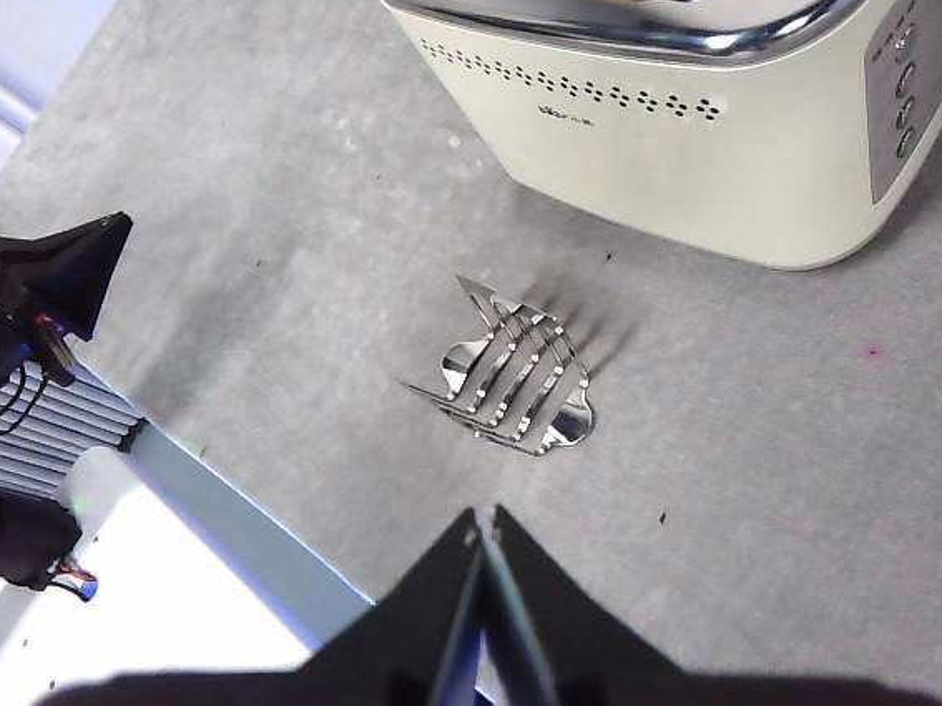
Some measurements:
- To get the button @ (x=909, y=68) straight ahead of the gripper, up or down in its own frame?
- Up.
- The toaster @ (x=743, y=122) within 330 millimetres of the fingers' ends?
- Yes.
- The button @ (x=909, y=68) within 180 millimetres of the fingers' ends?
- No.
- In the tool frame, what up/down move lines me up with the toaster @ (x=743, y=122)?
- 60 millimetres up.
